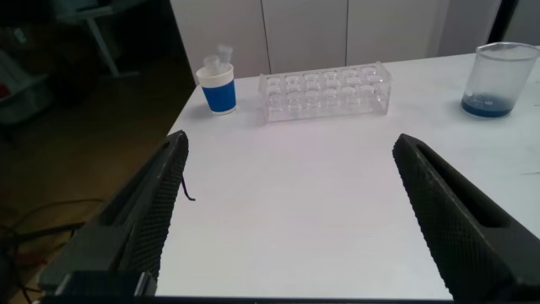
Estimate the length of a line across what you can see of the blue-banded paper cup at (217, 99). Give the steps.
Physical size ≈ 8.4 cm
Edge pixels: (215, 75), (219, 114)
Size in the image = √((219 - 215)² + (114 - 75)²) = 39 px
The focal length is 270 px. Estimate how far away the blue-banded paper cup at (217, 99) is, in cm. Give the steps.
Depth = focal length · physical size / size in the image = 270 · 8.4 / 39 = 58.2 cm
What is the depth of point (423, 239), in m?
0.305
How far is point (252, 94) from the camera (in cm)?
65.3
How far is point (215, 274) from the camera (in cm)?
30.8
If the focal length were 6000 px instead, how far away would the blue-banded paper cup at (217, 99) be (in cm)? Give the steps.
Depth = focal length · physical size / size in the image = 6000 · 8.4 / 39 = 1292.3 cm
